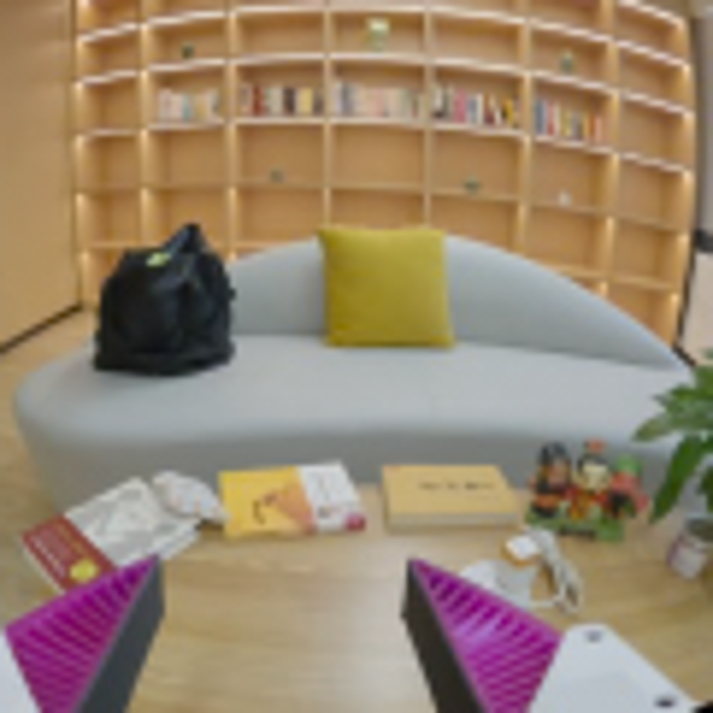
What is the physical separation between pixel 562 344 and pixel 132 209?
271.0 cm

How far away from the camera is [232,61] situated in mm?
2464

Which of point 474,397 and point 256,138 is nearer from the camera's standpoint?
point 474,397

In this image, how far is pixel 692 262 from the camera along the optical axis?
2692 millimetres

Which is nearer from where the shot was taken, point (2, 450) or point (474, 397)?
point (474, 397)

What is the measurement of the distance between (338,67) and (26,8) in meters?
1.809

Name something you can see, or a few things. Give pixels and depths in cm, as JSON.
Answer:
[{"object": "light sofa", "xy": [338, 374], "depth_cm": 135.0}, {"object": "yellow cushion", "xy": [385, 285], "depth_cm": 154.1}, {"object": "black bag", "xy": [167, 303], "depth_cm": 117.9}]

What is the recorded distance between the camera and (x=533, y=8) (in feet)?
7.852

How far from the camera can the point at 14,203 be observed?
2.186 m

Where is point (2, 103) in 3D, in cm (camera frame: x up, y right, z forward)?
(130.5, -171.0, 188.6)

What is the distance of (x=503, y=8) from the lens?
2.401 metres

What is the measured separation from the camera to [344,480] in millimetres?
792

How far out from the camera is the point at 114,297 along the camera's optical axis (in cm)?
116.1

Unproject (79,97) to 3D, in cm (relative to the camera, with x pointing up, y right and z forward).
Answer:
(160.0, -161.4, 249.8)

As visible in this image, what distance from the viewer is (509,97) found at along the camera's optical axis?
267.5cm

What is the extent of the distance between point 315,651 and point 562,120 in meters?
3.009

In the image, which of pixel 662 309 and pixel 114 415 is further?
pixel 662 309

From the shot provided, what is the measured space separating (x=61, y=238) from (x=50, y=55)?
3.777ft
